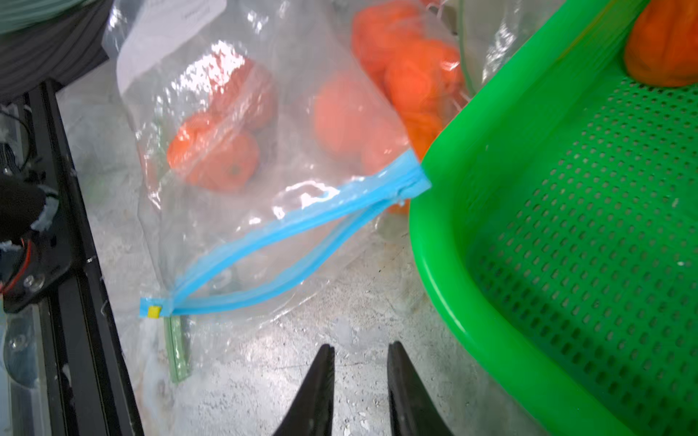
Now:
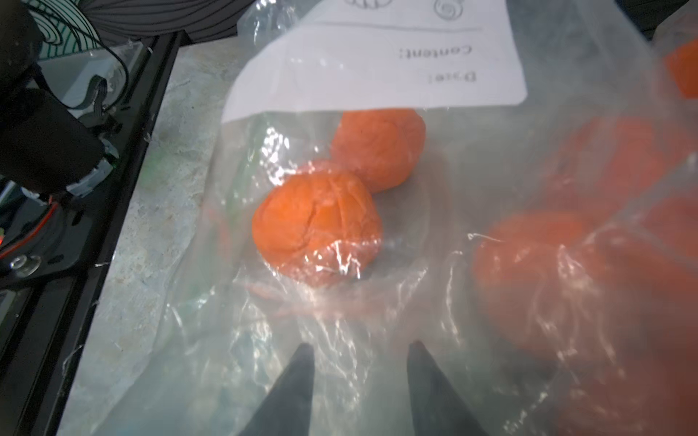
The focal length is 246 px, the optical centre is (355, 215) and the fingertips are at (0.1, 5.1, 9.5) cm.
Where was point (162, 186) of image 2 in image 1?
[107, 197]
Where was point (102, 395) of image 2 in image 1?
[136, 311]
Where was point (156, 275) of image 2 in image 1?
[135, 244]
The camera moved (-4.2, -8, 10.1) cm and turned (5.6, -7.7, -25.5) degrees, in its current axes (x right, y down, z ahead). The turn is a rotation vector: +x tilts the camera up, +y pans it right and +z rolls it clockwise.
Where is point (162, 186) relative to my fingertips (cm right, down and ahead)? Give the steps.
Same point in image 1: (107, 197)
Lens distortion: small
Corrected for the turn = (107, 197) rotated by (-5.6, 7.7, 25.5) degrees = (191, 136)
Parallax in y = 136 - 186 = -50 px
Pixels from centre = 136 - 215 = -79 px
Depth = (focal length · move down - pixels from centre · move ahead) / parallax = (246 · (-8) - (-79) · 10.1) / (-50) = (-1968 - (-797.9)) / (-50) = -1170.1 / (-50) = 23.4 cm
Right of the camera ≈ -18.5 cm
Down from the camera ≈ -2.6 cm
From the fingertips = (right, down, depth) - fingertips = (-18.5, -2.6, 23.4) - (0.1, 5.1, 9.5) = (-18.6, -7.7, 13.9) cm
Would closing now pinch that exact spot? no
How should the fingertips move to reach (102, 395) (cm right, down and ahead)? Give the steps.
Same point in image 1: (136, 311)
Lens distortion: small
Corrected for the turn = (136, 311) rotated by (-5.6, 7.7, 25.5) degrees = (162, 237)
Parallax in y = 237 - 395 = -158 px
Pixels from centre = 237 - 215 = 22 px
Depth = (focal length · move down - pixels from centre · move ahead) / parallax = (246 · (-8) - 22 · 10.1) / (-158) = (-1968 - 222.2) / (-158) = -2190.2 / (-158) = 13.9 cm
Right of the camera ≈ -14.4 cm
Down from the camera ≈ 9.5 cm
From the fingertips = (right, down, depth) - fingertips = (-14.4, 9.5, 13.9) - (0.1, 5.1, 9.5) = (-14.5, 4.4, 4.4) cm
Would closing now pinch that exact spot? no
